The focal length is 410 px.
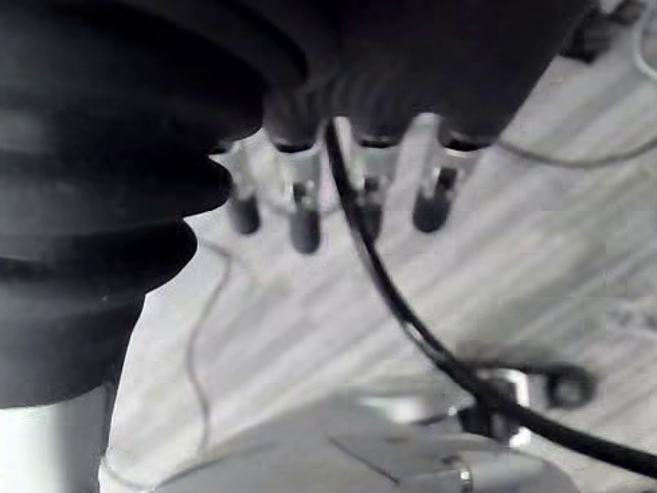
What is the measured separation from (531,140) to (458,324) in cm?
30.5

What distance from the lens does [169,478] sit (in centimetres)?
12.6

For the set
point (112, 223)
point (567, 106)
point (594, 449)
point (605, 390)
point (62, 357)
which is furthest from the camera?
point (567, 106)

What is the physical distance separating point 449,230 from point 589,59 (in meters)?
0.325

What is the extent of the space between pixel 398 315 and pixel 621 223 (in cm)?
54.3

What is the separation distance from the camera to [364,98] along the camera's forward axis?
8.0cm

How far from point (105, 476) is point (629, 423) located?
0.811 m

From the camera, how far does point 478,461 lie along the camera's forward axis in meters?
0.155

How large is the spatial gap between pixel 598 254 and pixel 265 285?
49.4 cm

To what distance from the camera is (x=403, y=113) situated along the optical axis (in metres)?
0.087

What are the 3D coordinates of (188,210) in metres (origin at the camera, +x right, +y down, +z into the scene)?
(-0.021, -0.005, 0.063)

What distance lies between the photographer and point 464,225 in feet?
2.128

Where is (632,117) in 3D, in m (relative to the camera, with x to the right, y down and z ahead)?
(0.438, -0.184, 0.599)

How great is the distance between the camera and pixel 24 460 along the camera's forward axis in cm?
10.7

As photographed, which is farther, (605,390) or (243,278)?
(243,278)

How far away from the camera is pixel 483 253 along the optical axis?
62.7 cm

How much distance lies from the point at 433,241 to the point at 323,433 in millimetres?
533

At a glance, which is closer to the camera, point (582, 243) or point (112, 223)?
point (112, 223)

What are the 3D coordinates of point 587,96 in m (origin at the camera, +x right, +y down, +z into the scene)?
(0.388, -0.223, 0.629)

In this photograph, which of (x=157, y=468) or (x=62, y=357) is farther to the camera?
(x=157, y=468)

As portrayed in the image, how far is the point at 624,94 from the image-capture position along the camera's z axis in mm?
611

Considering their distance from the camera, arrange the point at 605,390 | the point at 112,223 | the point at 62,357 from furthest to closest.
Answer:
the point at 605,390
the point at 62,357
the point at 112,223

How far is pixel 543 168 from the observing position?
2.048 feet
